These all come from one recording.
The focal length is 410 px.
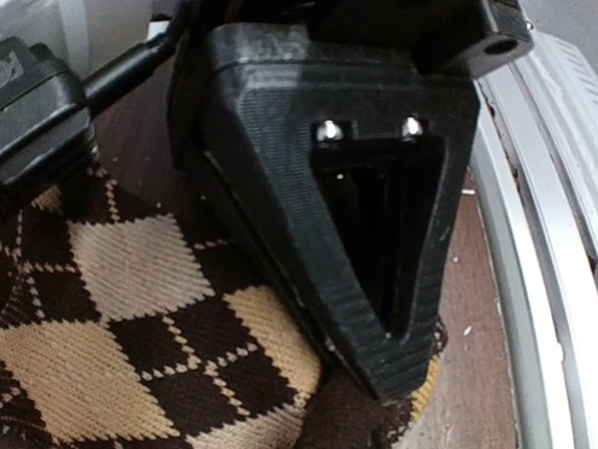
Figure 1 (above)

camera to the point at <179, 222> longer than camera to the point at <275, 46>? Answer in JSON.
{"result": true}
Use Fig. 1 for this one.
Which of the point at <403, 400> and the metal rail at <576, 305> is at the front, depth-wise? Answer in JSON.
{"result": "point at <403, 400>"}
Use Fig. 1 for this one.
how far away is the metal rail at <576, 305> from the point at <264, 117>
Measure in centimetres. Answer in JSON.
{"result_cm": 13.7}
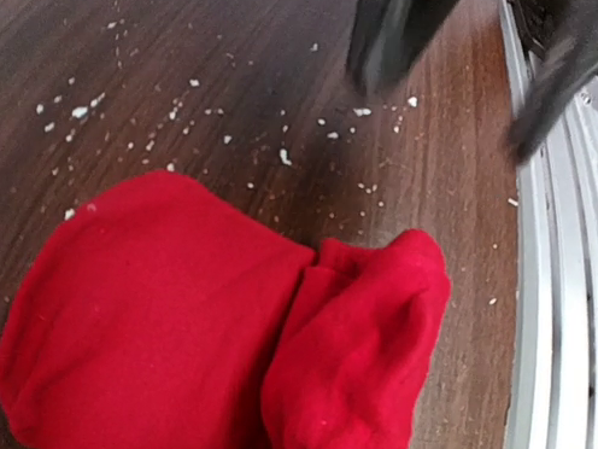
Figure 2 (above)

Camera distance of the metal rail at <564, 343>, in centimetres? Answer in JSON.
{"result_cm": 14.9}
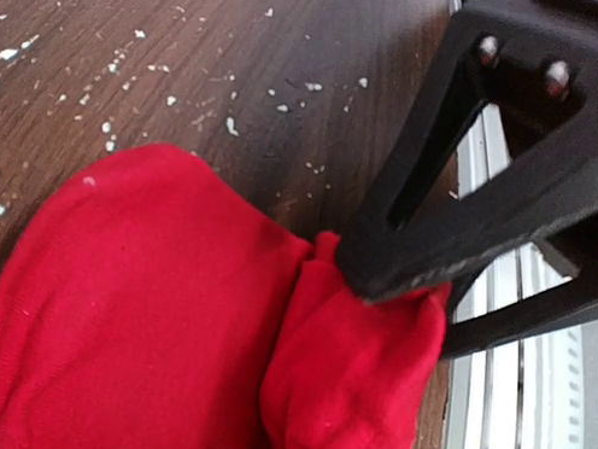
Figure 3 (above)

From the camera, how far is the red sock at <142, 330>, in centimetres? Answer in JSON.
{"result_cm": 8.3}
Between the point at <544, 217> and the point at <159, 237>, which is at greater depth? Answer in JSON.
{"result": "point at <159, 237>"}
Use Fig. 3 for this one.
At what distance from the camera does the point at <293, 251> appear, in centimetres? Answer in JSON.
{"result_cm": 11.5}
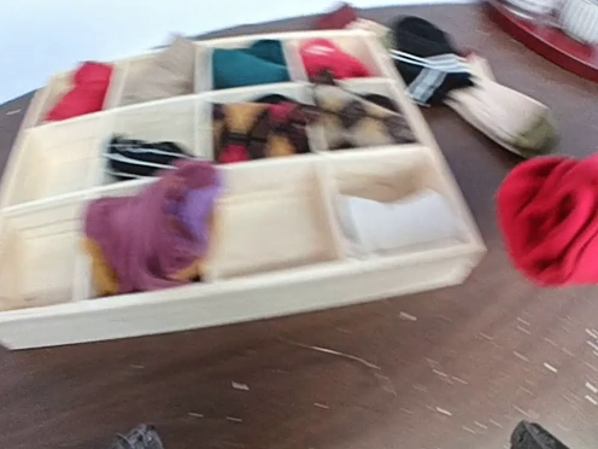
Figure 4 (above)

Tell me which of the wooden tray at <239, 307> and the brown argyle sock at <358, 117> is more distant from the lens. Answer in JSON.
{"result": "brown argyle sock"}
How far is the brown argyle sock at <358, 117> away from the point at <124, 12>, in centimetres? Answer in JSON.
{"result_cm": 33.5}
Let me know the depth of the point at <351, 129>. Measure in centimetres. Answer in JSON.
{"result_cm": 30.4}
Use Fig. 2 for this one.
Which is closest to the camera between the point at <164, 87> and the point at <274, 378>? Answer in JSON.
{"result": "point at <274, 378>"}
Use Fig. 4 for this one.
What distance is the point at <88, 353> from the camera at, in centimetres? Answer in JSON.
{"result_cm": 24.8}
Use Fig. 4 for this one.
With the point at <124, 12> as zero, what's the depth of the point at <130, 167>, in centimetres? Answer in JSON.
{"result_cm": -12.9}
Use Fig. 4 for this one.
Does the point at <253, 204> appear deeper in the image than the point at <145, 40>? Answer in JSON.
{"result": false}
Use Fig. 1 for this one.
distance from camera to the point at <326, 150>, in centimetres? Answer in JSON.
{"result_cm": 7.7}
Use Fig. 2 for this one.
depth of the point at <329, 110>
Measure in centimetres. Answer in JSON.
{"result_cm": 16.1}
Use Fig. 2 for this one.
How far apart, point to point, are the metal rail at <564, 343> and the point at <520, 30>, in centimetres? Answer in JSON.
{"result_cm": 26.6}
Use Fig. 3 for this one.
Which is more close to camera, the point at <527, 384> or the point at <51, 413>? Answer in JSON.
{"result": "point at <51, 413>"}
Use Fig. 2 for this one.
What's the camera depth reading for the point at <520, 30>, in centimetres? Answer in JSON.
{"result_cm": 28.3}
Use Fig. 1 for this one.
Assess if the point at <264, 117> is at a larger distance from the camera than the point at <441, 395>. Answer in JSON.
{"result": false}
